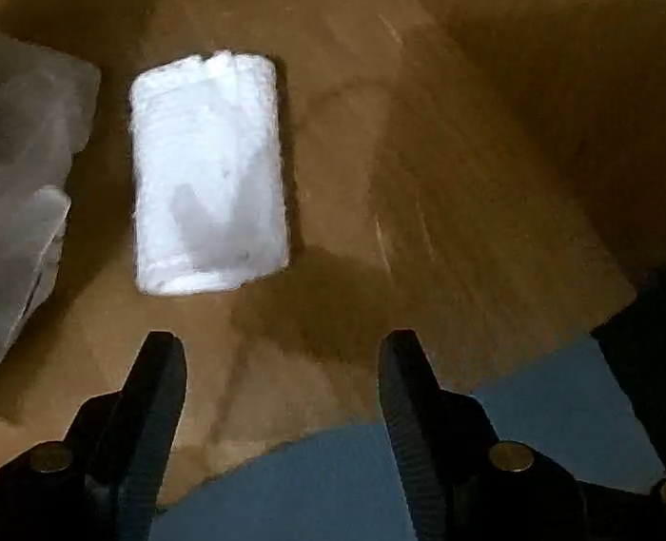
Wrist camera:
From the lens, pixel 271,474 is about 16.0 cm away.
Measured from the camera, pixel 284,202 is 16.3 cm away.
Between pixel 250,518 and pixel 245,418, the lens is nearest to pixel 245,418.
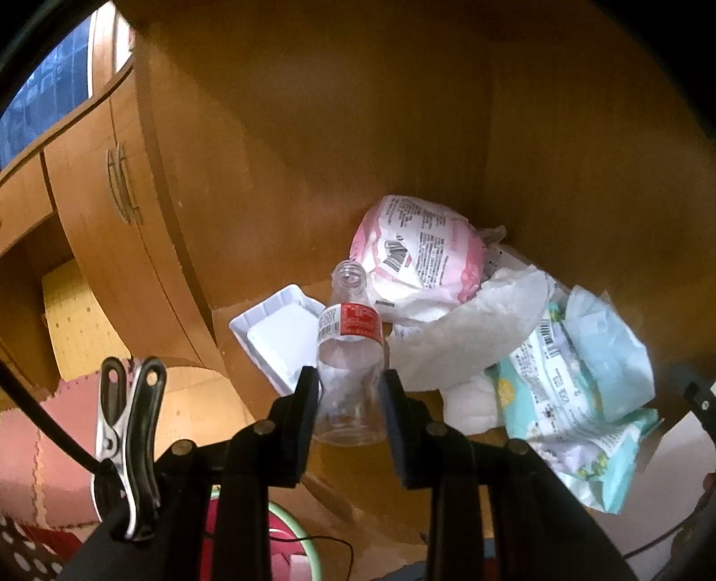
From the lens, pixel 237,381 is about 21.5 cm away.
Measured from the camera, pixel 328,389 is 11.8 cm away.
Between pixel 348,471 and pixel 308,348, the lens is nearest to pixel 348,471.
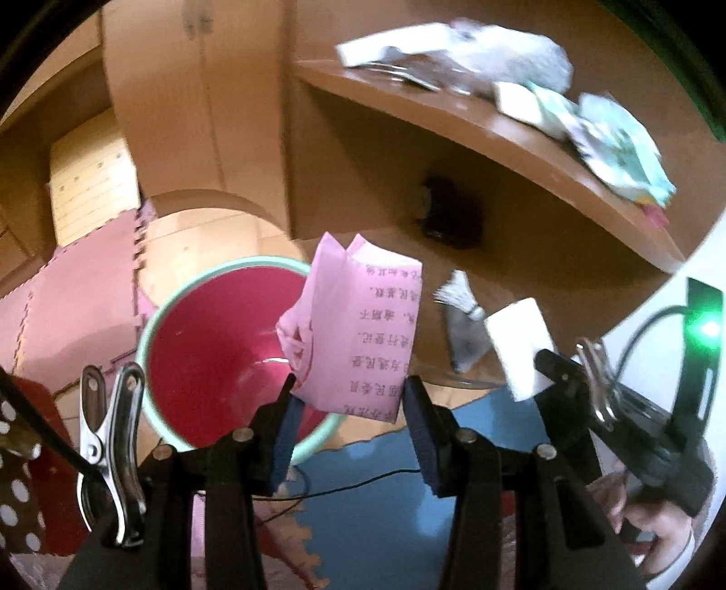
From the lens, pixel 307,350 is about 11.7 cm away.
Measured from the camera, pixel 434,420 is 8.9 cm away.
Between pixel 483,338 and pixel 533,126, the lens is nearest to pixel 533,126.
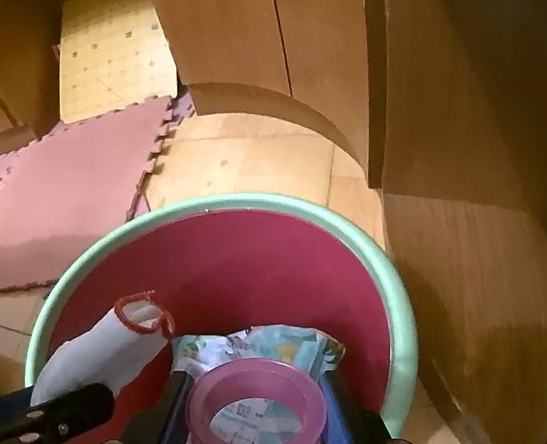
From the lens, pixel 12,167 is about 94.4 cm away.
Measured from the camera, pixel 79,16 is 93.3 cm away.
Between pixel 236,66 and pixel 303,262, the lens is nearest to pixel 303,262.
